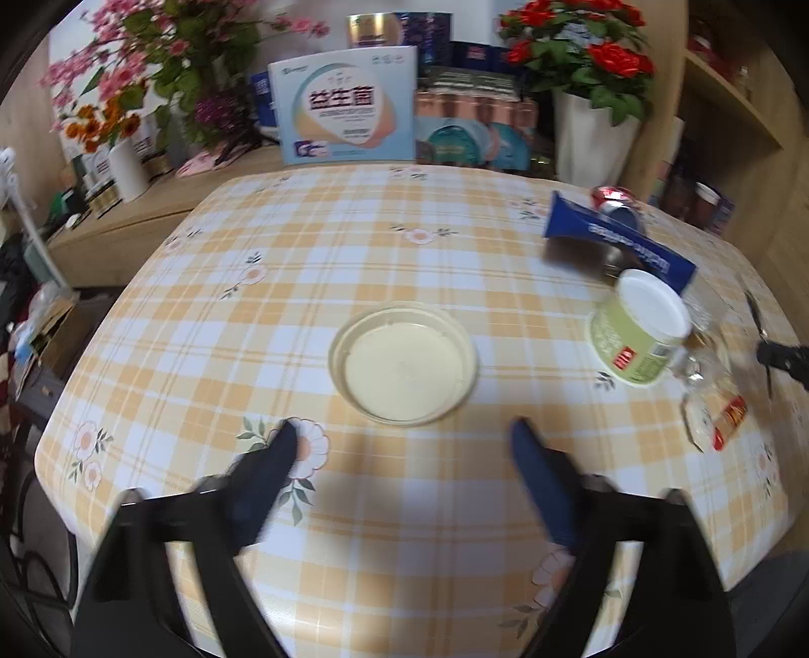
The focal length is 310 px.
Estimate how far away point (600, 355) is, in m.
0.21
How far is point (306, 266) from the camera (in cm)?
27.3
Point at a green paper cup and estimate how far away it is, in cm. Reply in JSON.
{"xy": [636, 330], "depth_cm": 17.0}
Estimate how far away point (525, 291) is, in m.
0.25
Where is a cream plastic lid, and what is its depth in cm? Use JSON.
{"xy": [403, 362], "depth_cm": 20.6}
